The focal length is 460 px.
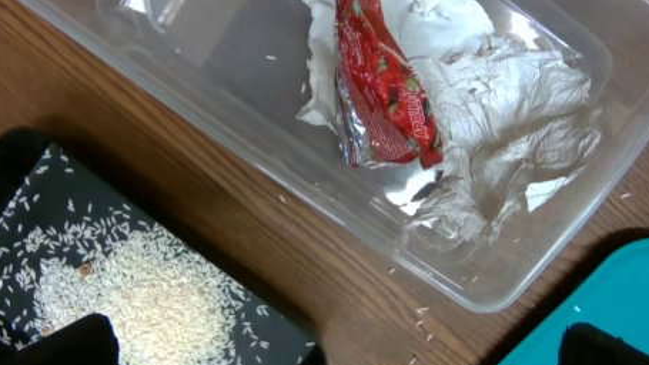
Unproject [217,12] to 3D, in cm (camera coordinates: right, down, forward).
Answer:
(-7.5, -11.9, 32.4)

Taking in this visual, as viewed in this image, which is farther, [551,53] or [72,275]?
[72,275]

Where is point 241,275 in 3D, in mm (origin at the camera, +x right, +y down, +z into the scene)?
(-62, 70, 351)

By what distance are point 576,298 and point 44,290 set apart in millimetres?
396

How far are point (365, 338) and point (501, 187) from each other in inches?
6.18

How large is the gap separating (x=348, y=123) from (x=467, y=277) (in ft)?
0.415

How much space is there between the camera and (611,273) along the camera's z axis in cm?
32.6

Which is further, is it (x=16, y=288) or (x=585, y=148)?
(x=16, y=288)

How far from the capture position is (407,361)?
35.1 centimetres

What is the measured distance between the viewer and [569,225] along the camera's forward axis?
0.743 ft

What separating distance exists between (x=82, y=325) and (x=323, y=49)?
9.97 inches

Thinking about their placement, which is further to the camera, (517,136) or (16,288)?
(16,288)

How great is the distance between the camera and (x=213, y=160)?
342mm

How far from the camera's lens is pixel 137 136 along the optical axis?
344 millimetres

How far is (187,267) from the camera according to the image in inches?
13.65

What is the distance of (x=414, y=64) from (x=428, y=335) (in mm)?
199

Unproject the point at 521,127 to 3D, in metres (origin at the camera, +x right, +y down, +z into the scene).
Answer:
(0.123, -0.034, 0.286)

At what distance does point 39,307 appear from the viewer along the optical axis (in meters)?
0.361

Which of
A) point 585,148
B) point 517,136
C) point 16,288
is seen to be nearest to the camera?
point 585,148

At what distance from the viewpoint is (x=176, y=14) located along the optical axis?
1.070ft

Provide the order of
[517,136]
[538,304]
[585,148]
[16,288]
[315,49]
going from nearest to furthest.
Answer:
[585,148]
[517,136]
[315,49]
[538,304]
[16,288]

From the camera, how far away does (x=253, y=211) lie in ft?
1.130

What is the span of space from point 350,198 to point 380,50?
0.110 meters
